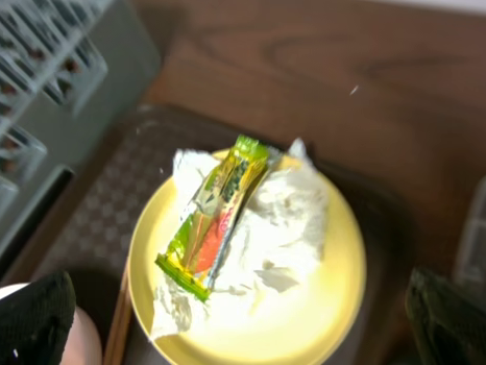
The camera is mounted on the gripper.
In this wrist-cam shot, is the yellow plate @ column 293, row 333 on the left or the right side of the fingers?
Right for the yellow plate.
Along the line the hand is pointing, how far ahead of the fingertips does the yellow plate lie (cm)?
Close to 11.1 cm.
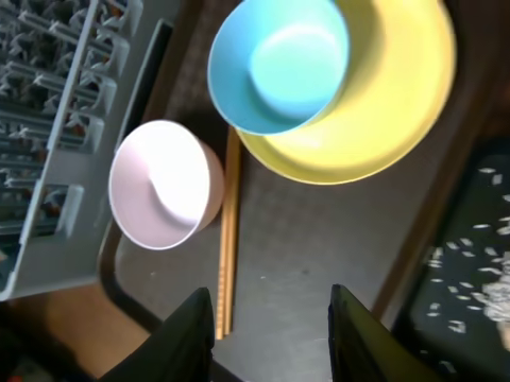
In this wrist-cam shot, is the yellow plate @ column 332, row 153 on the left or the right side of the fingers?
Right for the yellow plate.
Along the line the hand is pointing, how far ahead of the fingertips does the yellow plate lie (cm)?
Close to 21.2 cm.
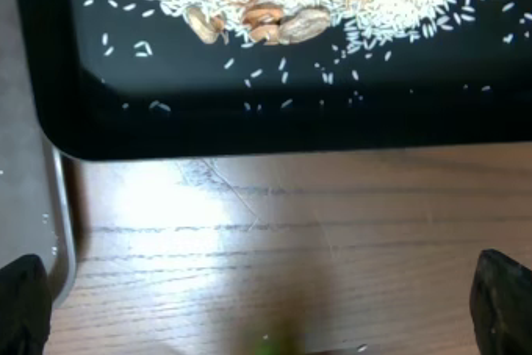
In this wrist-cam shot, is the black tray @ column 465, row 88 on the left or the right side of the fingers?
Right for the black tray.
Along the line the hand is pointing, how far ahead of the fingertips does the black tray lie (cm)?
Close to 18.2 cm.
